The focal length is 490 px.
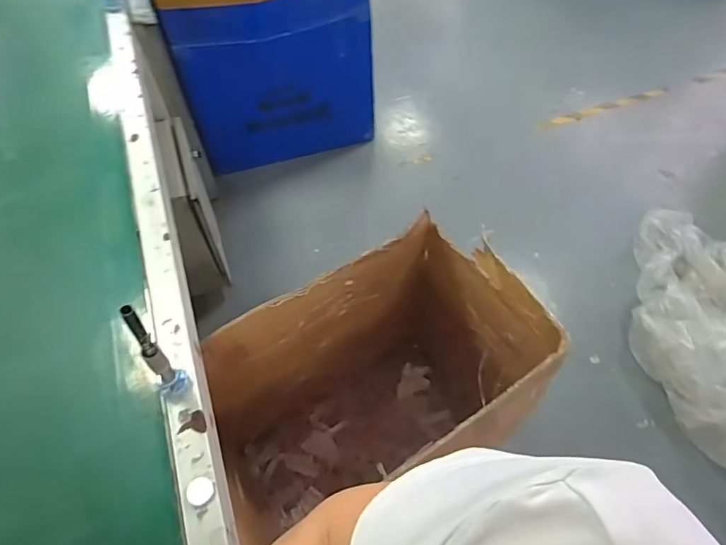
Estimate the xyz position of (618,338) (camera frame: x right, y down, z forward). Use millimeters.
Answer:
(751, 194, 1408)

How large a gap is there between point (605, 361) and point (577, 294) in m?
0.215

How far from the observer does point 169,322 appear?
0.666 metres

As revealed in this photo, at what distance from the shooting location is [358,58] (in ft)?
5.141

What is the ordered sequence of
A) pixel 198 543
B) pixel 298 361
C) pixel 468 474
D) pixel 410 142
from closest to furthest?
pixel 468 474 → pixel 198 543 → pixel 298 361 → pixel 410 142

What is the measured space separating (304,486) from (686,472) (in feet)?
3.190

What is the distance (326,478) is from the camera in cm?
119.7

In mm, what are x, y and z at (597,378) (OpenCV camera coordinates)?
(674, 305, 1380)

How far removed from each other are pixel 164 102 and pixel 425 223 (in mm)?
817

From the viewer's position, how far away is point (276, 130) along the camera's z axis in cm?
164.7

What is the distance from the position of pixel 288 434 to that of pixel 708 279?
1303mm

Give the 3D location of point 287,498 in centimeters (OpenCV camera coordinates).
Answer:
(-18.1, 54.7, 118.9)

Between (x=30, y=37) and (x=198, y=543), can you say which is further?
(x=30, y=37)

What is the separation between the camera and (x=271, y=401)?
1072 millimetres

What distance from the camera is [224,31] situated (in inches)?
54.57

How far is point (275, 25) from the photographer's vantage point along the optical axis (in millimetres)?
1402

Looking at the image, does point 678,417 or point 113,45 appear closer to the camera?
point 113,45

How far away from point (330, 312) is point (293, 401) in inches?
14.77

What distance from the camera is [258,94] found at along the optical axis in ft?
5.077

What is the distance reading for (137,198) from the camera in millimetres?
785

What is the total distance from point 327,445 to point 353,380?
171 mm

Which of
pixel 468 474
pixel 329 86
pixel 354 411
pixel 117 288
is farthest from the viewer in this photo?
pixel 329 86

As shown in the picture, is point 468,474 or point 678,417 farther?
point 678,417
